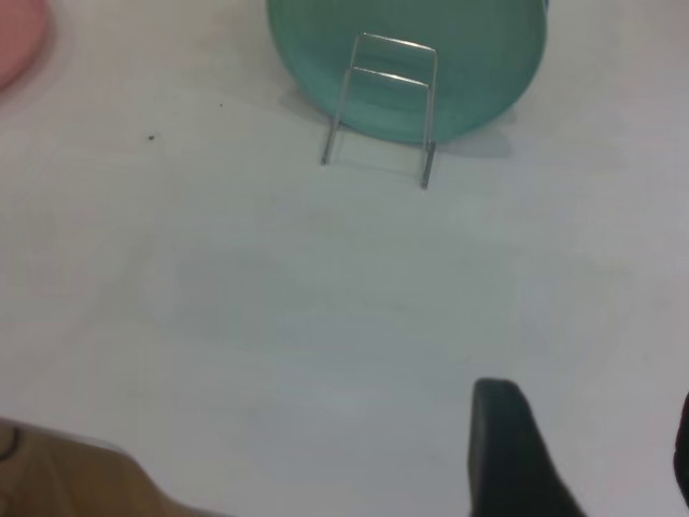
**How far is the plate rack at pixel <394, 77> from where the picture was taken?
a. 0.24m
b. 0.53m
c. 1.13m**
b

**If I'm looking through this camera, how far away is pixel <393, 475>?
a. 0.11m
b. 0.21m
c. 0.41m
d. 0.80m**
c

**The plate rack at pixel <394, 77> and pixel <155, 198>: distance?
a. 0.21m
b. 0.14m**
a

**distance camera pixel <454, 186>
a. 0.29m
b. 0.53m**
b

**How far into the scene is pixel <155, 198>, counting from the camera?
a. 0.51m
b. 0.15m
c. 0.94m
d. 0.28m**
a

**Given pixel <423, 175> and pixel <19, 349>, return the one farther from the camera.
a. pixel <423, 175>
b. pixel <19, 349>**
a

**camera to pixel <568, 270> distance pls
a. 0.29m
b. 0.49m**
b

